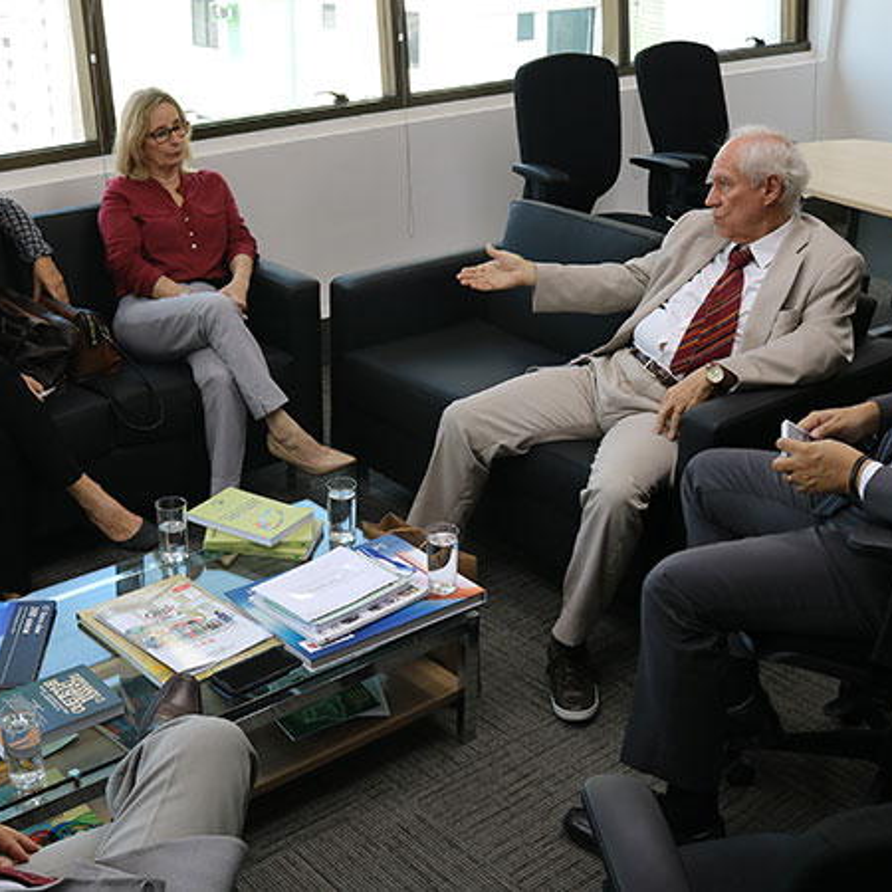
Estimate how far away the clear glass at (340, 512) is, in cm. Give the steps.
Opposite edges: (341, 475), (342, 546)
Physical size ≈ 16.4 cm
Size in pixels = √((342 - 341)² + (546 - 475)²) = 71 px
Focal length ≈ 1230 px
Depth = focal length · physical size / size in pixels = 1230 · 16.4 / 71 = 284.1 cm
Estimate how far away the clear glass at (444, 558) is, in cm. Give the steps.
Opposite edges: (441, 523), (441, 595)
Physical size ≈ 15.2 cm
Size in pixels = 595 - 523 = 72 px
Depth = focal length · physical size / size in pixels = 1230 · 15.2 / 72 = 259.7 cm
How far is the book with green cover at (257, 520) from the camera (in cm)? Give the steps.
Opposite edges: (188, 518), (311, 510)
Physical size ≈ 28.3 cm
Size in pixels = √((311 - 188)² + (518 - 510)²) = 123 px
Depth = focal length · physical size / size in pixels = 1230 · 28.3 / 123 = 283.0 cm
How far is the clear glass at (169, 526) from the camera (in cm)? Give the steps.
Opposite edges: (169, 495), (175, 564)
Physical size ≈ 15.6 cm
Size in pixels = √((175 - 169)² + (564 - 495)²) = 69 px
Depth = focal length · physical size / size in pixels = 1230 · 15.6 / 69 = 278.1 cm
